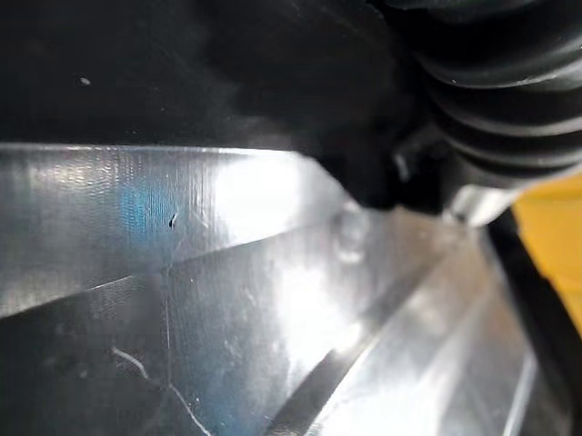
Give the depth of the surface at (12, 159) relative to the camera.
Answer: 7.9 centimeters.
Guess how far the surface at (46, 223) is from the lens.
Answer: 8.3 centimeters.
How far do you reckon the surface at (59, 227) is from the surface at (102, 416)?
Answer: 6.0 centimeters.
What's the distance from my viewpoint to the surface at (114, 367)?
Answer: 8.8 centimeters.
Is the surface at (59, 227) out past 20 centimeters from the camera?
Answer: No.
The surface at (53, 18) — depth?
Answer: 7.3 centimeters.
What's the camera depth reading for the surface at (125, 399)?
Answer: 8.8 centimeters.
